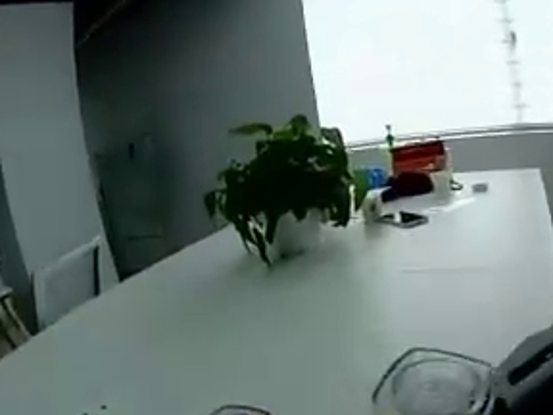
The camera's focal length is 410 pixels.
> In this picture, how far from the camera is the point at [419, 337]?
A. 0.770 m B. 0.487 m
B.
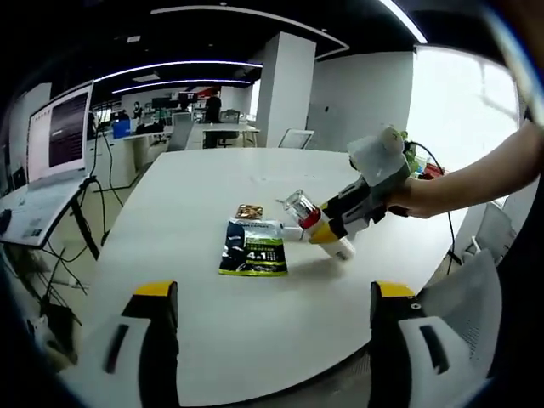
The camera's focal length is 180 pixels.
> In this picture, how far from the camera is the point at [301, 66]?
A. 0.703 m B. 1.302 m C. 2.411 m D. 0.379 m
C.
